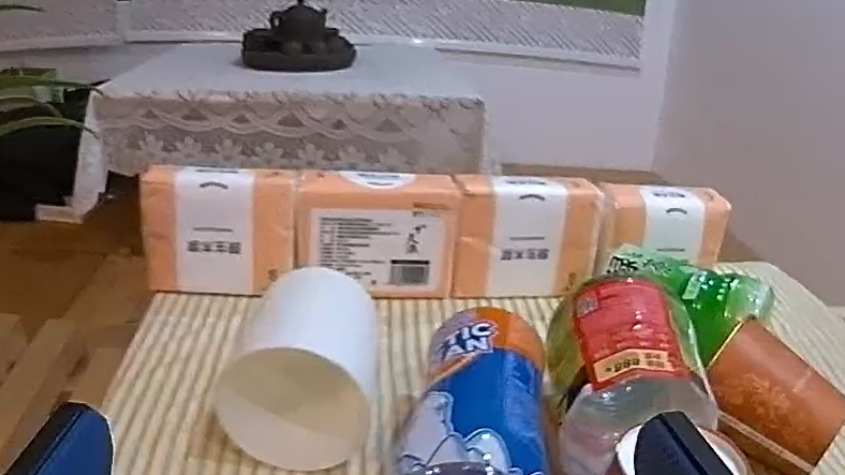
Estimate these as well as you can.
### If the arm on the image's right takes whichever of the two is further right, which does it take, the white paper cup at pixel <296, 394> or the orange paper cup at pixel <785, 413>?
the orange paper cup

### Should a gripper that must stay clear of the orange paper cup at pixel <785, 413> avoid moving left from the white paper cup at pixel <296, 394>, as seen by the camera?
no

